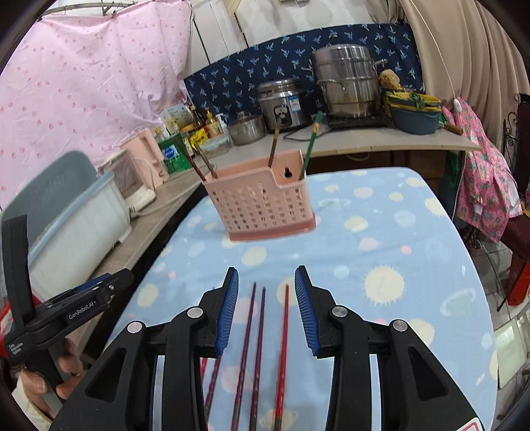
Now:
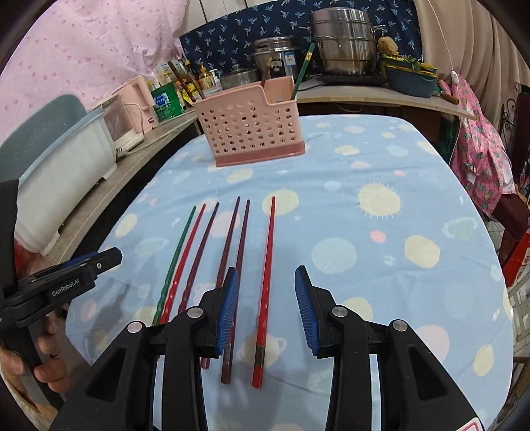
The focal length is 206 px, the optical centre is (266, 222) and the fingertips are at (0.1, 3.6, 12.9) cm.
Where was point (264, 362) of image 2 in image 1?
[281, 428]
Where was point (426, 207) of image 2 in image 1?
[427, 286]
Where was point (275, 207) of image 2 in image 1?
[289, 296]
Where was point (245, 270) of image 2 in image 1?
[264, 357]
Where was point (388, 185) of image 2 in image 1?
[393, 266]
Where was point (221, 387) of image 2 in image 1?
out of view
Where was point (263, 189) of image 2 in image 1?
[277, 275]
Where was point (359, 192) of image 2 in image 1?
[366, 278]
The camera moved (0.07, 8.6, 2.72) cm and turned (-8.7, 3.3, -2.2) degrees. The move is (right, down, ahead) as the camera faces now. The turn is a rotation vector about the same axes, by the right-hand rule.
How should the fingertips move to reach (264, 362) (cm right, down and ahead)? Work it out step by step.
Match in image 1: (281, 428)
Lens distortion: too large to triangulate
Depth by eye ≈ 14.9 cm
Right of the camera ≈ -0.2 cm
Down from the camera ≈ 12.2 cm
Offset = (right, down, depth) - fingertips = (-0.2, 12.2, 14.9) - (0.1, 3.6, 12.9) = (-0.3, 8.6, 2.0) cm
Would closing now pinch that exact spot? no
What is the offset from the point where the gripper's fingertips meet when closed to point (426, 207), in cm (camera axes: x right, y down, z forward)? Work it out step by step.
Match in image 1: (427, 286)
Lens distortion: too large to triangulate
Depth by eye ≈ 21.4 cm
Right of the camera ≈ 21.4 cm
Down from the camera ≈ -2.1 cm
Offset = (right, down, depth) - fingertips = (21.4, -2.1, 21.4) - (0.1, 3.6, 12.9) = (21.3, -5.7, 8.5) cm
Would closing now pinch that exact spot? no
